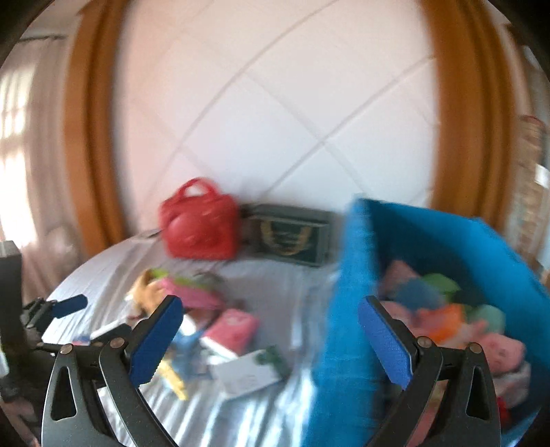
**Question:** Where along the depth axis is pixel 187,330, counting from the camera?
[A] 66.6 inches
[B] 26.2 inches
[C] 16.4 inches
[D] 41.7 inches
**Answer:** C

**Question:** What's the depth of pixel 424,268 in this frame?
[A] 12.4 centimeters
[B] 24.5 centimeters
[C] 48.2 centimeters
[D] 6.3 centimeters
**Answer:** C

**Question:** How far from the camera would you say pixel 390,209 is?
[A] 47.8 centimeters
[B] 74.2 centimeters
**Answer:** A

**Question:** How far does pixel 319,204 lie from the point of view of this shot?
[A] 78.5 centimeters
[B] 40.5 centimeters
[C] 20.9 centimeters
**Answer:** A

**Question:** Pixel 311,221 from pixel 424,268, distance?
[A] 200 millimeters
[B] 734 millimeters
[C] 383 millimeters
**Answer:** C

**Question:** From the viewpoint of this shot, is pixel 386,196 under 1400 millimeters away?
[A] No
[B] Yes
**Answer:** B

